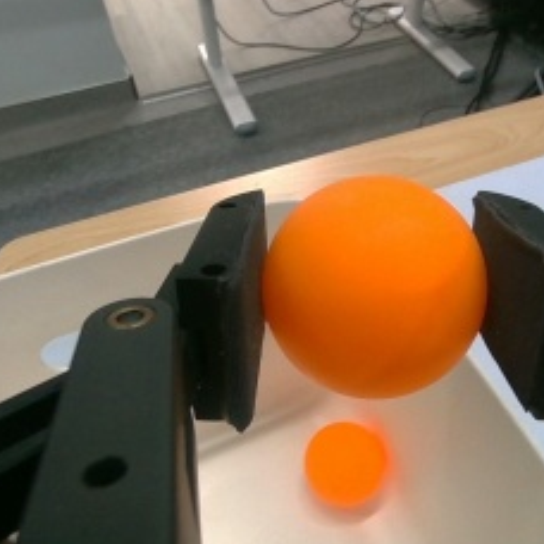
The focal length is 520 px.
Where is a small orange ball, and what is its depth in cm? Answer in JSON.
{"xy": [344, 452], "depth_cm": 26.0}
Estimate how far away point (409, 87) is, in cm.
181.3
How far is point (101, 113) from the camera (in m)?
1.66
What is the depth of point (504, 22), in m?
2.00
